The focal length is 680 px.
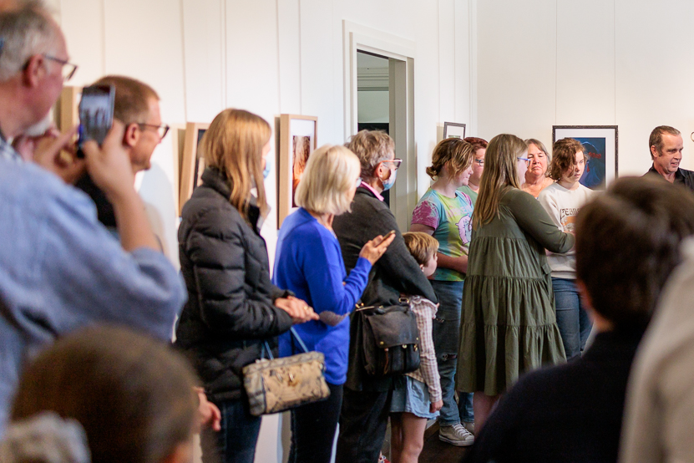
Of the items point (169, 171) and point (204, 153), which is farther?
point (169, 171)

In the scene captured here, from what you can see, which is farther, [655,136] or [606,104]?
[606,104]

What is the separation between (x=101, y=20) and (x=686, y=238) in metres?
2.21

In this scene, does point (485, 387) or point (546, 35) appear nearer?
point (485, 387)

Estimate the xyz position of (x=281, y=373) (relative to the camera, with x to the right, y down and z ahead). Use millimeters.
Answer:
(-236, 507, 2444)

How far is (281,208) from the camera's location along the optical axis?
12.2 feet

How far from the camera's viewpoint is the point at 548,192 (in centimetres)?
458

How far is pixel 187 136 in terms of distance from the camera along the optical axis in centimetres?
300

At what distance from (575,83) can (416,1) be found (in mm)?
2213

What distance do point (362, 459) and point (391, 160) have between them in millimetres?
1433

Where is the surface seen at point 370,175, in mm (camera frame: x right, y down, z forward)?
(116, -276, 3400)

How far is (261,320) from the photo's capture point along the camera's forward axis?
7.69ft

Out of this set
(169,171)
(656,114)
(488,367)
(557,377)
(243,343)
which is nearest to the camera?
(557,377)

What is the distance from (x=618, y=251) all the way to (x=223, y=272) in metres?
1.37

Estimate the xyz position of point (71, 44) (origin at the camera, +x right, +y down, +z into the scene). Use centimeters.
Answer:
(-100, -68, 247)

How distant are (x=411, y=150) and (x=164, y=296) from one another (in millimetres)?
4719

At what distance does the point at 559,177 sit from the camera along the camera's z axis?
15.3 ft

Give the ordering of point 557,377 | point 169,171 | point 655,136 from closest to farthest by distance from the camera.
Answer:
point 557,377 → point 169,171 → point 655,136

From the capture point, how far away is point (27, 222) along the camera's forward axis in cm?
101

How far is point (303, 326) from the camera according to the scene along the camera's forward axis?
288 centimetres

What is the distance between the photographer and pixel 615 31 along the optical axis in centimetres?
682

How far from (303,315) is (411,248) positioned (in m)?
1.12

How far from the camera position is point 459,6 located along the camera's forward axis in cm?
675
